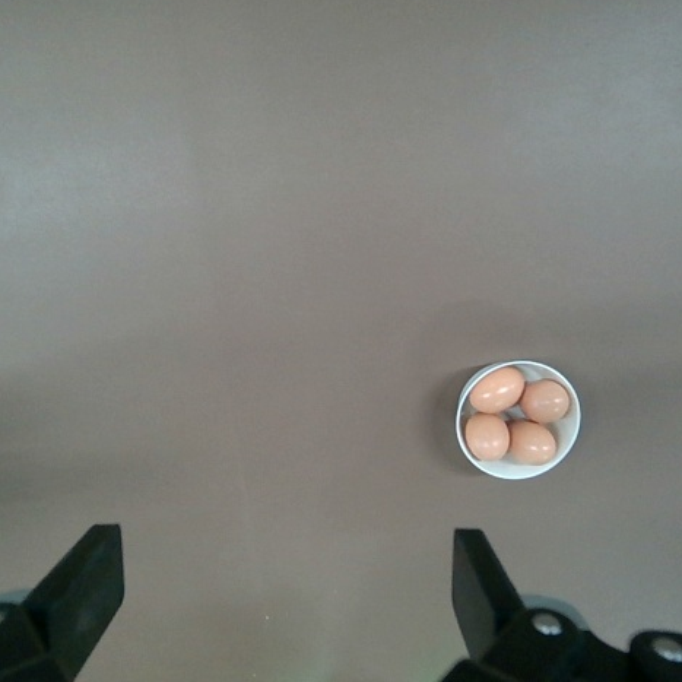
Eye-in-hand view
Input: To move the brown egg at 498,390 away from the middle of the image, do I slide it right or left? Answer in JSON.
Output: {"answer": "right"}
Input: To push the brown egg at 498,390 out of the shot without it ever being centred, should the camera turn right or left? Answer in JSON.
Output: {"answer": "left"}
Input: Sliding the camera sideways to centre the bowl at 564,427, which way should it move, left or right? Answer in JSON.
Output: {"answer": "right"}
